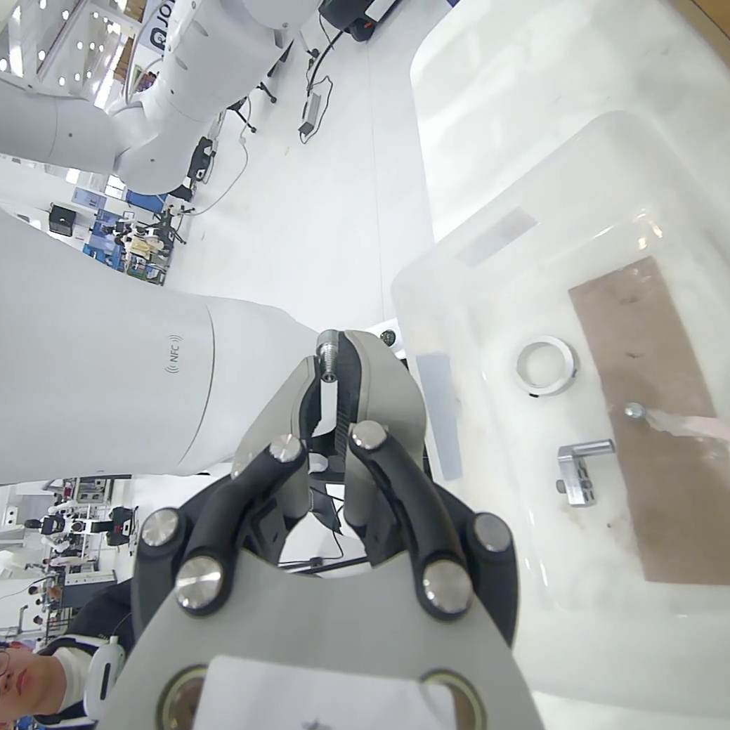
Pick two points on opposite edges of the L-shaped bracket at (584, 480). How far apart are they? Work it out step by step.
True size ≈ 4.6 cm
Endpoints: (583, 506), (586, 442)
Size in the image = √((586 - 583)² + (506 - 442)²) = 64 px
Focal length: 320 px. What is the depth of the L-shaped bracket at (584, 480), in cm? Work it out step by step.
Distance = focal length · true size / size in the image = 320 · 4.6 / 64 = 23.0 cm
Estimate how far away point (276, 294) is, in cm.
213.7
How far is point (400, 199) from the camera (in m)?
1.455
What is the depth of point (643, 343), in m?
0.225
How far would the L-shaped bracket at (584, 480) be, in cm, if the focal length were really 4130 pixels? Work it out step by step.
Distance = focal length · true size / size in the image = 4130 · 4.6 / 64 = 296.8 cm
